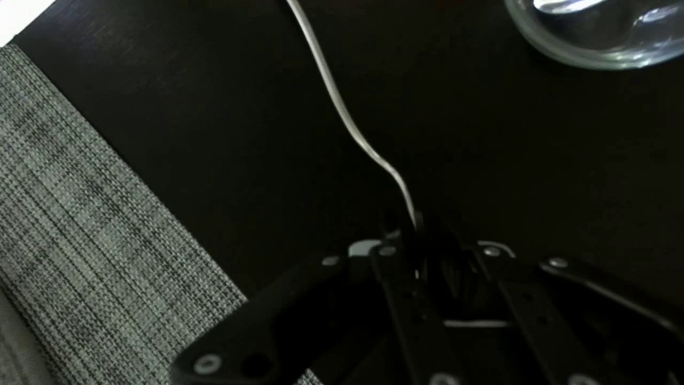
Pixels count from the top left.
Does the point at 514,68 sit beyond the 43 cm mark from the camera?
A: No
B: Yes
A
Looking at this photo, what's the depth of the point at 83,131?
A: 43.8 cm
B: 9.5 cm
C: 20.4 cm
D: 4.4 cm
C
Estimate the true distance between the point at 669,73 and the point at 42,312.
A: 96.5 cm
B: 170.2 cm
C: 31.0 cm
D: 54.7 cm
C
